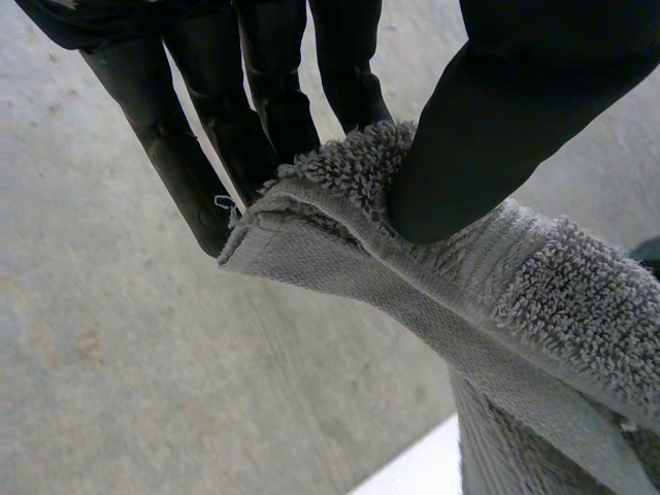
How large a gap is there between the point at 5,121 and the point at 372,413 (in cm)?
75.7

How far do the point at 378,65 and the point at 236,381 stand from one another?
72.2 centimetres

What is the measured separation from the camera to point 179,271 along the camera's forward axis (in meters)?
0.656

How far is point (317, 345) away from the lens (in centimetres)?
71.7

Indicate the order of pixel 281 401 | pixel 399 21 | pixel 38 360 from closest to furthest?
1. pixel 38 360
2. pixel 281 401
3. pixel 399 21

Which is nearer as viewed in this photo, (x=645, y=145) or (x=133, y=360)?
(x=133, y=360)

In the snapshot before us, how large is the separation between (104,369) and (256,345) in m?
0.225

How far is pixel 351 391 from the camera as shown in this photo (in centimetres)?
72.2

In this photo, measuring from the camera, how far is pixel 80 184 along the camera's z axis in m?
0.625

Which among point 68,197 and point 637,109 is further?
point 637,109

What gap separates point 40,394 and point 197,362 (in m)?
0.209

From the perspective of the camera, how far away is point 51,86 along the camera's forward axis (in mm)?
637

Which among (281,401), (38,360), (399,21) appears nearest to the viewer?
(38,360)

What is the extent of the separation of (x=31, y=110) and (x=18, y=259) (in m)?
0.233

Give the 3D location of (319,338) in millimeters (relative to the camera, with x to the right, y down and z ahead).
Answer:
(-21, 156, 721)

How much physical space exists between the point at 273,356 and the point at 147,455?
0.231 meters

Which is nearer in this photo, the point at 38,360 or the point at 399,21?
the point at 38,360

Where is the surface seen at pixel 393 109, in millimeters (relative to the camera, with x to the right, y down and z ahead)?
(137, -311, 890)

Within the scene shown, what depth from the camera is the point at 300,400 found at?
68.6cm

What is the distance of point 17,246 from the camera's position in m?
0.578

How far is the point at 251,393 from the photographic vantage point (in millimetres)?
659

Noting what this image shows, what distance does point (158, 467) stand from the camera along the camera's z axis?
58.9 centimetres

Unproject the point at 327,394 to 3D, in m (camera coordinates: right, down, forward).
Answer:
(-0.006, 0.250, 0.705)
